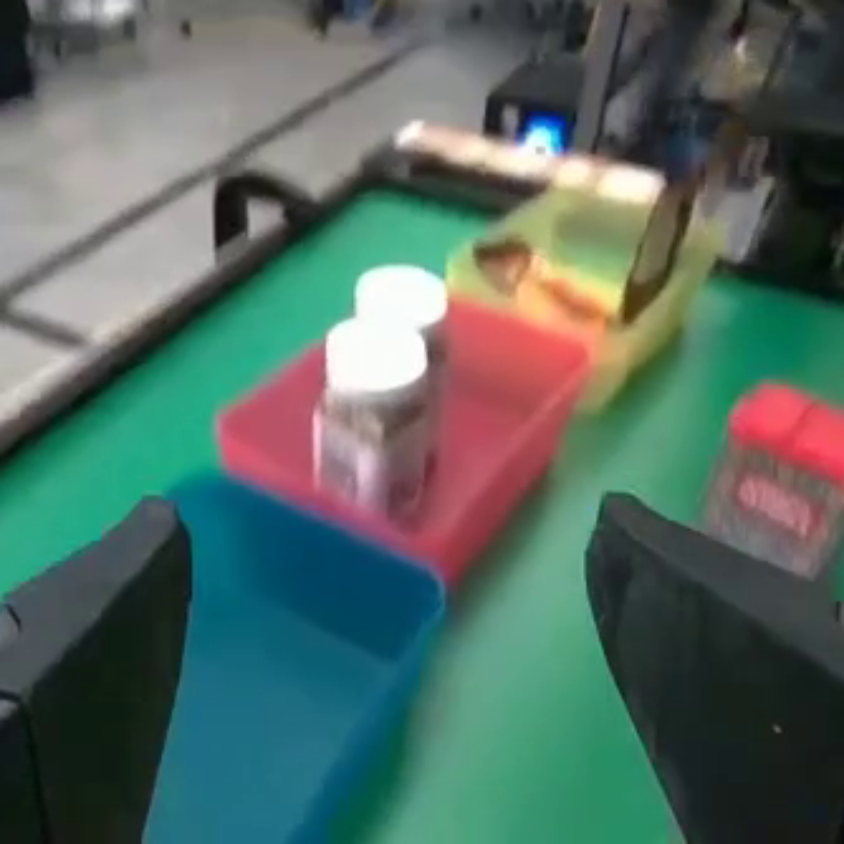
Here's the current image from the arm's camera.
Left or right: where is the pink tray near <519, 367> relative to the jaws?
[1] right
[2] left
1

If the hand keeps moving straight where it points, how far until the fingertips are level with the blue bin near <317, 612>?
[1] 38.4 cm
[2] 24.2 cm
2

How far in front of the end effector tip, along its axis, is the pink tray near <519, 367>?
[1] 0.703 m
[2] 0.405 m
2

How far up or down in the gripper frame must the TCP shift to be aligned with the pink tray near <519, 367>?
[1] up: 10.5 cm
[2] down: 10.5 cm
2

